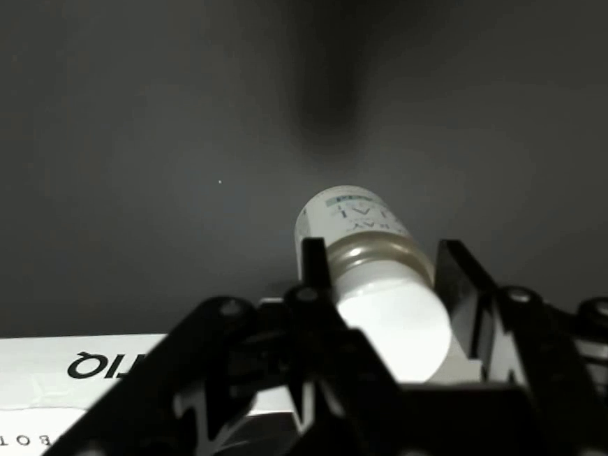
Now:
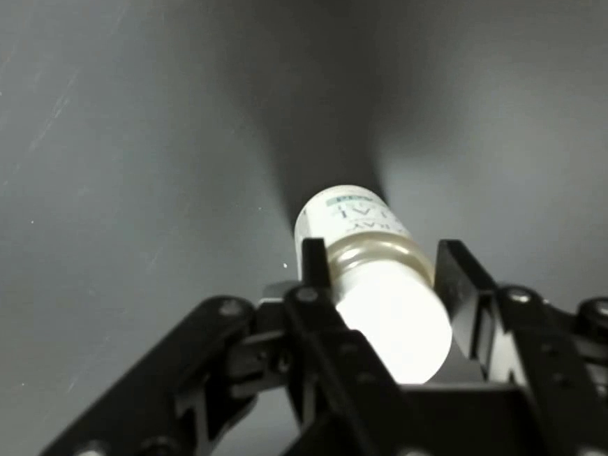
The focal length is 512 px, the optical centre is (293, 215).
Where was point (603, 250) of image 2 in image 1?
[434, 220]
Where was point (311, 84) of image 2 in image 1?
[262, 59]
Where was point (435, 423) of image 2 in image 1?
on the gripper
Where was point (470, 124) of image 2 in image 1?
[362, 113]
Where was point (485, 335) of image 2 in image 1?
on the gripper
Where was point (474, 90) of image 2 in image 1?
[369, 90]
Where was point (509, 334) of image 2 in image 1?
on the gripper
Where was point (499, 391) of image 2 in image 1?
on the gripper
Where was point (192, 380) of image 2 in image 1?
on the gripper
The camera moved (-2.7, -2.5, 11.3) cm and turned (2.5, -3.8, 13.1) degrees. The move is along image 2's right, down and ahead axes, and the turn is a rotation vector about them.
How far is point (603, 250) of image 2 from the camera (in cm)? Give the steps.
Match in image 1: (434, 220)
Lens distortion: small
Without the rotation = (434, 220) rotated by (-2.5, 3.8, -13.1) degrees = (471, 206)
Parallax in x = 471 - 603 = -132 px
Pixels from centre = 471 - 293 = 178 px
Depth = (focal length · move right - pixels from centre · move ahead) / parallax = (512 · (-2.7) - 178 · 11.3) / (-132) = (-1382.4 - 2011.4) / (-132) = -3393.8 / (-132) = 25.7 cm
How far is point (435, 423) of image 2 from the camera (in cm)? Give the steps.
Match in image 1: it moves with the camera, so can't triangulate
Depth by eye ≈ 8.7 cm
